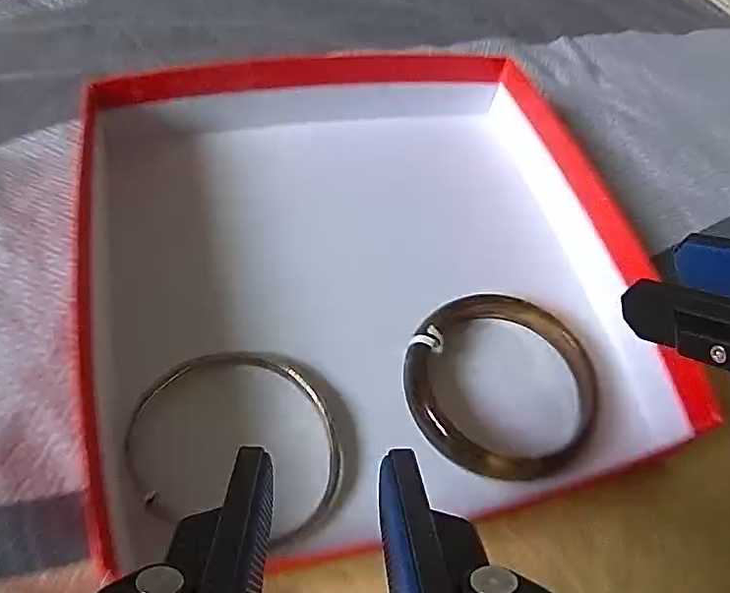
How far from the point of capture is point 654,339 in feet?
0.532

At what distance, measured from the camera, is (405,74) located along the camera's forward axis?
0.919 feet

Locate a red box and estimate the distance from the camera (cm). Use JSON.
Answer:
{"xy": [597, 203], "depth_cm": 24.5}

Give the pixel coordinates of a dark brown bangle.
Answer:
[582, 370]

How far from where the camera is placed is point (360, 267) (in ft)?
0.804

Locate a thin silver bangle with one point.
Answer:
[154,404]

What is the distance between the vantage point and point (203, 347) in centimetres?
21.1

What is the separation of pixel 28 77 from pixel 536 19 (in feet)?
1.164

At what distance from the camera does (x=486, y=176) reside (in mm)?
290

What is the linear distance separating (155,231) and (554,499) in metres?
0.185

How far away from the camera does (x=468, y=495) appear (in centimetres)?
19.5

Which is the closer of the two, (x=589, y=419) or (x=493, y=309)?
(x=589, y=419)

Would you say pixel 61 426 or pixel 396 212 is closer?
pixel 61 426

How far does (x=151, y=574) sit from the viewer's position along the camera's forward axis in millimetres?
74

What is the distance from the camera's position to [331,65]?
10.43 inches

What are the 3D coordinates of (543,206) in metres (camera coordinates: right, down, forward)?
(0.086, -0.044, 0.282)

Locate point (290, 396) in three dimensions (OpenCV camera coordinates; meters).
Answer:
(-0.025, 0.035, 0.206)

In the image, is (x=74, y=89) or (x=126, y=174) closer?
(x=126, y=174)

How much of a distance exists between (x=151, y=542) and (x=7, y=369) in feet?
0.269

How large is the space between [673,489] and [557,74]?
27.2 centimetres
